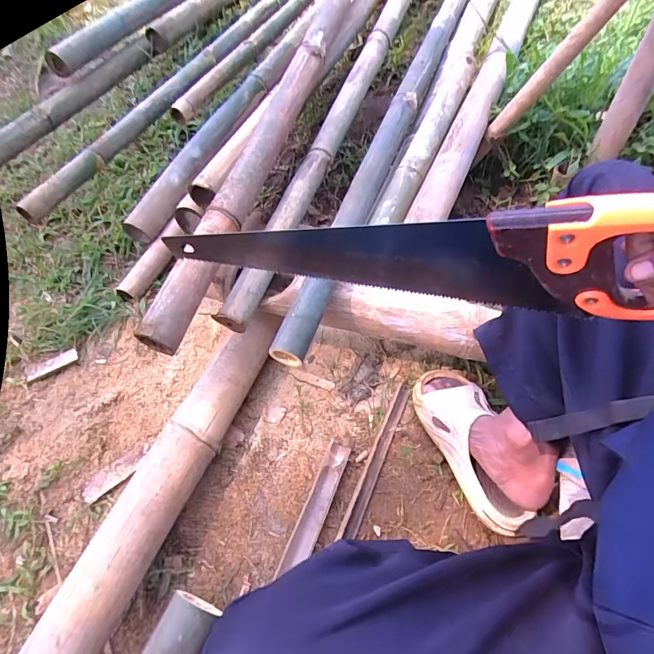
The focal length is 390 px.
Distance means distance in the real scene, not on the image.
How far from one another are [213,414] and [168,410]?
15.2 centimetres

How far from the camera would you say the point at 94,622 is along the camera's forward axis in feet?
1.520

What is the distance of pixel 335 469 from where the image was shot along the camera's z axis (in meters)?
0.619

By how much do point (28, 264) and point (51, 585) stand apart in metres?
0.705

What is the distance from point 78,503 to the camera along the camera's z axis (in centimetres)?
63.3

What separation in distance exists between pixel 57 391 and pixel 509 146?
3.512 feet

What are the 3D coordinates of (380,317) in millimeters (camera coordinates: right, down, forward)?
(89, -15, 647)

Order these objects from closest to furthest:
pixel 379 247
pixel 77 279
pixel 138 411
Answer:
pixel 379 247, pixel 138 411, pixel 77 279

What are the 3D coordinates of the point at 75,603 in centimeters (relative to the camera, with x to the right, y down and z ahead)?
(-29.5, 32.5, 46.0)

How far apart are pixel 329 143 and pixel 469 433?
0.621 meters

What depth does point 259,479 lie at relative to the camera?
0.639m

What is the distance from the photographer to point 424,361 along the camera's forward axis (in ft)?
2.415

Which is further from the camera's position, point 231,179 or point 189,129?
point 189,129

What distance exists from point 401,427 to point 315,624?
0.468 metres

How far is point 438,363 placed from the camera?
2.388 ft

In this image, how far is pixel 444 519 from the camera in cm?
60.4

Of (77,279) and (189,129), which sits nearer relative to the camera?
(77,279)

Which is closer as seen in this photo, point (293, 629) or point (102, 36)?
point (293, 629)

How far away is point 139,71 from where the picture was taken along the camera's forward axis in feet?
4.083

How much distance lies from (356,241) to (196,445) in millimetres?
406

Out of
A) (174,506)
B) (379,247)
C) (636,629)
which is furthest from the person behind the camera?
(174,506)

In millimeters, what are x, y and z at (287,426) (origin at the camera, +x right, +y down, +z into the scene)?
(-68, 171, 678)

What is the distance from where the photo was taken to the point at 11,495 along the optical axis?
2.071 ft
